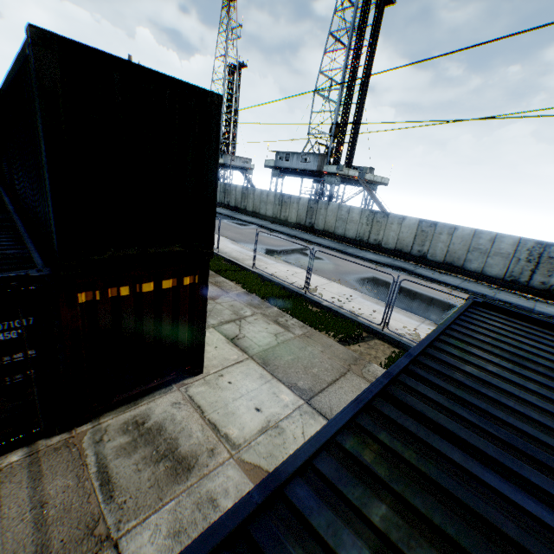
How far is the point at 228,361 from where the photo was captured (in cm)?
744

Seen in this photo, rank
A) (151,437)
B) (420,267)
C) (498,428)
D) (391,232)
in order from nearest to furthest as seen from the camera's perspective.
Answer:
1. (498,428)
2. (151,437)
3. (420,267)
4. (391,232)

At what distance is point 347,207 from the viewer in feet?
83.1

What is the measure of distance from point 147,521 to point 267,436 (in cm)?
226

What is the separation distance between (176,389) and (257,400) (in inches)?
73.2

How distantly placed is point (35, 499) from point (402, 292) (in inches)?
619

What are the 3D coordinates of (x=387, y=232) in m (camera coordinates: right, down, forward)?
(9.20, -3.71, 23.08)

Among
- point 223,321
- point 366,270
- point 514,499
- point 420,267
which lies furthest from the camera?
point 420,267

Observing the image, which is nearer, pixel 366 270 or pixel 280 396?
pixel 280 396

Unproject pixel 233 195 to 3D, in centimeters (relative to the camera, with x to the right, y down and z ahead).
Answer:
(-581, -1087, 3681)

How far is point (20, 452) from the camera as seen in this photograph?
4.54 m

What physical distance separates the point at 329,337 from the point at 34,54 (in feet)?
30.4

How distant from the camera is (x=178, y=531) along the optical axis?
3834 mm

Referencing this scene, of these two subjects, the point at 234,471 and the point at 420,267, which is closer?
the point at 234,471

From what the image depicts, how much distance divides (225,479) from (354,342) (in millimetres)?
6244

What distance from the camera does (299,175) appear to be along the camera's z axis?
3612 centimetres

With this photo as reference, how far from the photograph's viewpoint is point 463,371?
3316 mm

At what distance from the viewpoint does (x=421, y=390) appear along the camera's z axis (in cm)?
286

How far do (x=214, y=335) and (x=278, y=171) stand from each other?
3285cm

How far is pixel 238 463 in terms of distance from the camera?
4.85m

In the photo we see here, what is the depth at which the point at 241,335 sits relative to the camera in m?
8.73

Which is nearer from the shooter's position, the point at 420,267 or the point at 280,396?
the point at 280,396

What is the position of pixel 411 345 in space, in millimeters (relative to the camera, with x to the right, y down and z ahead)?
(4643, 2374, 9555)
